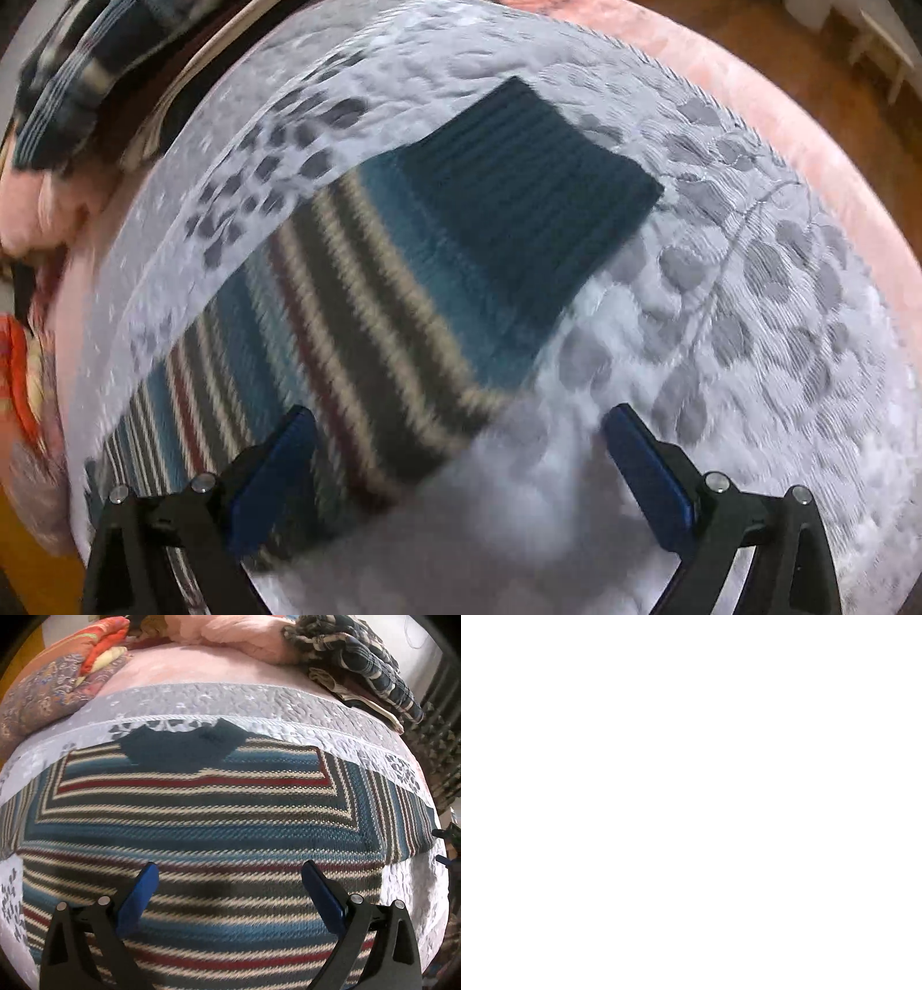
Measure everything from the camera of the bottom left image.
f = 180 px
For this image, determine the depth of the quilted bedspread located at (259, 704). Answer: approximately 0.300 metres
How much farther off is point (362, 779) than point (131, 842)? Answer: approximately 0.060 metres
how far between the quilted bedspread located at (259, 704) and point (131, 842) Answer: approximately 0.323 metres
What's the difference between how far point (170, 693) is and how far point (175, 822) is from the camera? Answer: approximately 0.122 metres
what is distance of point (155, 709) to the camera Answer: approximately 0.272 metres
